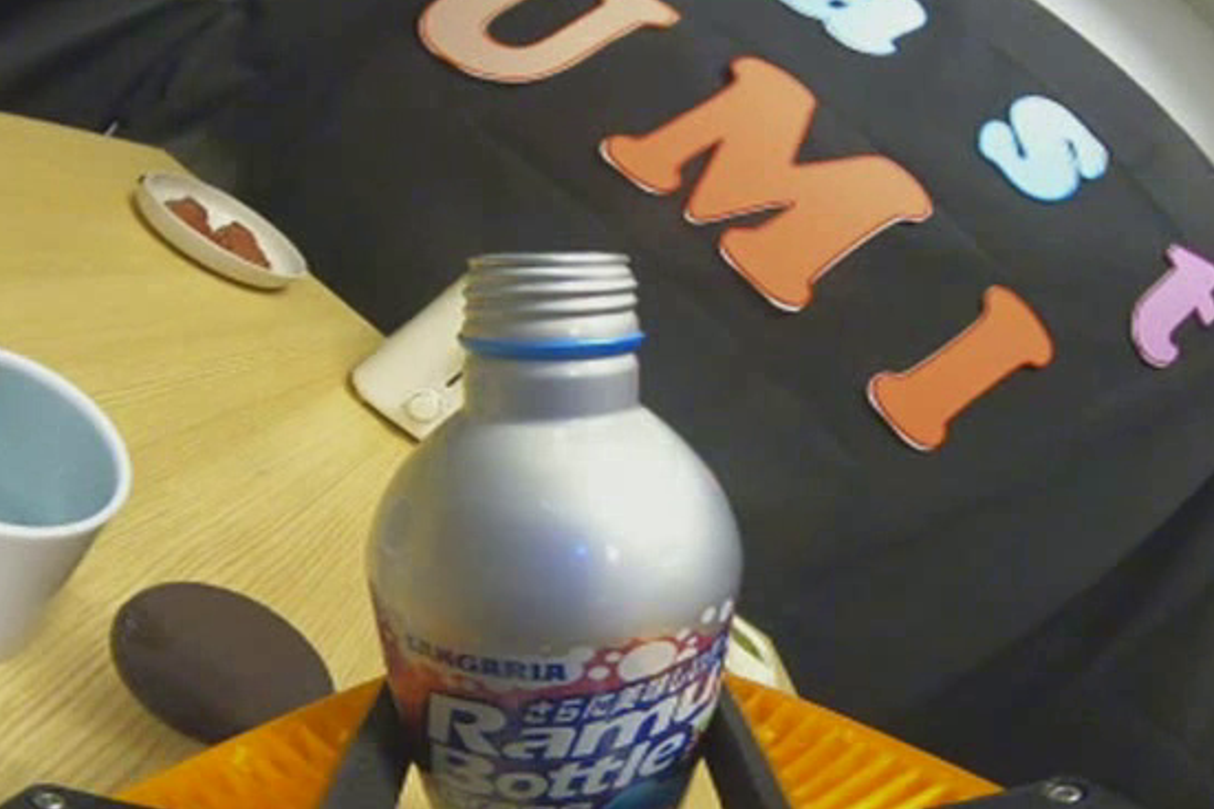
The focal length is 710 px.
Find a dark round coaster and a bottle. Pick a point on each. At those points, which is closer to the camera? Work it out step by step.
Dark round coaster: pixel (219, 664), depth ≈ 27.1 cm
Bottle: pixel (551, 532), depth ≈ 10.4 cm
Compare the depths: 10.4 < 27.1
Closer to the camera: bottle
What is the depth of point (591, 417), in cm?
11.3
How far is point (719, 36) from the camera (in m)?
0.84
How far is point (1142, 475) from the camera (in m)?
0.78
